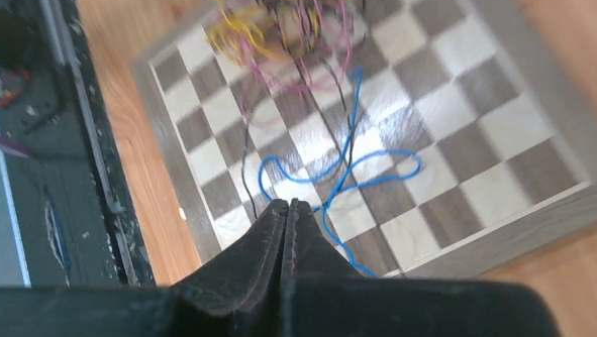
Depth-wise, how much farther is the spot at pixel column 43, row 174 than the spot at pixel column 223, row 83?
Just about 4.4 inches.
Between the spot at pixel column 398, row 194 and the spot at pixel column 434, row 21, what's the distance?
approx 4.7 inches
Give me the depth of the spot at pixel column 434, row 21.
About 11.3 inches from the camera.
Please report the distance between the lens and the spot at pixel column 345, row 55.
I'd estimate 12.2 inches.
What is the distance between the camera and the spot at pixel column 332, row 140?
It's about 12.2 inches away.
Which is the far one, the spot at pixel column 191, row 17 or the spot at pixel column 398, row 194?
The farther one is the spot at pixel column 191, row 17.
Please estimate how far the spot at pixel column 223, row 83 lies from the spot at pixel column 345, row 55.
Best guess: 4.1 inches.
